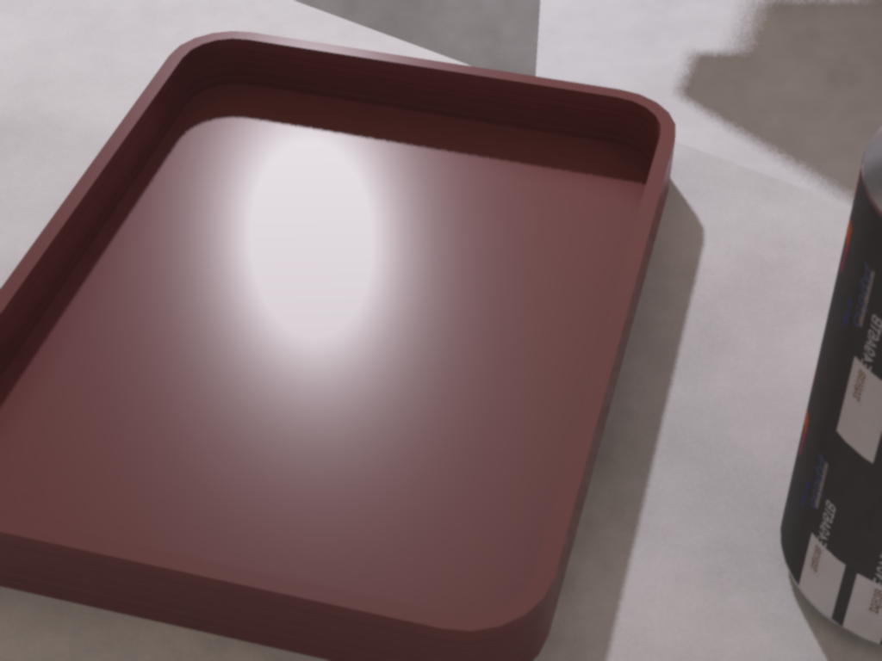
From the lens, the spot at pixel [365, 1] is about 78.6 cm away.
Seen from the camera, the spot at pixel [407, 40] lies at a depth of 80.9 cm.
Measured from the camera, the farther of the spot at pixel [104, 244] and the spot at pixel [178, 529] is the spot at pixel [104, 244].
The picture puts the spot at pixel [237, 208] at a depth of 52.1 cm.
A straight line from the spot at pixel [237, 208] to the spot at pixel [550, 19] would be 47.8 cm long.
